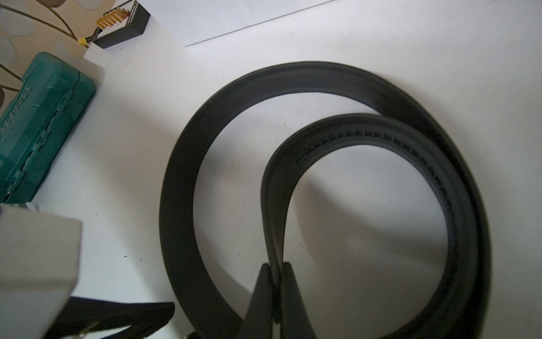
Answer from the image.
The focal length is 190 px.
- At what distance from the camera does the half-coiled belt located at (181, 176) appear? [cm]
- 18.0 cm
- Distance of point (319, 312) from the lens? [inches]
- 5.0 in
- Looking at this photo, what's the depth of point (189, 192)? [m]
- 0.185 m
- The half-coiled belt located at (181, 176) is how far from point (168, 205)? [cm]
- 2.7 cm
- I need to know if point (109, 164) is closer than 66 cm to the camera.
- yes
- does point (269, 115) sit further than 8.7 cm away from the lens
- yes
